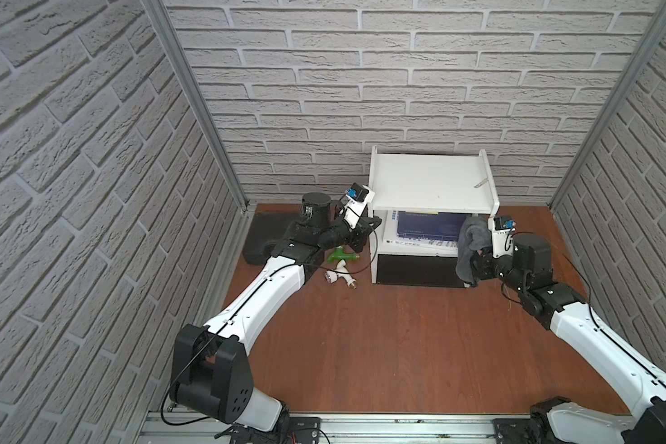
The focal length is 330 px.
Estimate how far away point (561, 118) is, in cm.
99.6
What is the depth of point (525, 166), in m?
1.14
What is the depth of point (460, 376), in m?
0.84
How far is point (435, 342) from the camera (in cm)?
90.0
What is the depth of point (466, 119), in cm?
100.1
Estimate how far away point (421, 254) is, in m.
0.88
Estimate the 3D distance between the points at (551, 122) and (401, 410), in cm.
93.3
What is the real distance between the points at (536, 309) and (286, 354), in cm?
63.7
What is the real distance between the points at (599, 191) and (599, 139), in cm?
16.2
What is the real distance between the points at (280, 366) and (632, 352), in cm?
75.9
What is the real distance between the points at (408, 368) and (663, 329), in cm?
62.0
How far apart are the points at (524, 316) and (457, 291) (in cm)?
20.0
